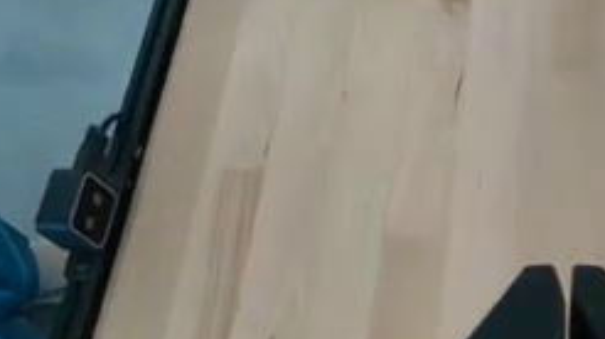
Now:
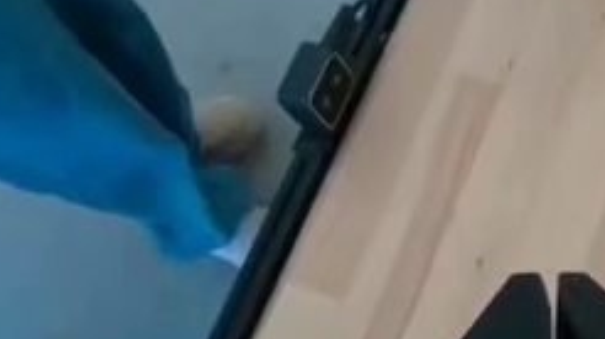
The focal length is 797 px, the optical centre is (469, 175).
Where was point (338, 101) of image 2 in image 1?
[102, 220]
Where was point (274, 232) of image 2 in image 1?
out of view
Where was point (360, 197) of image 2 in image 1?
[143, 308]
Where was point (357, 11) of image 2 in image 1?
[107, 129]
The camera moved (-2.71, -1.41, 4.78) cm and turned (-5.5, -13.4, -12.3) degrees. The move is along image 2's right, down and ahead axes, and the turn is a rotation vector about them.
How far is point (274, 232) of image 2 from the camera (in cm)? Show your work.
Match in image 1: out of view, so can't triangulate
Depth ≈ 55.3 cm
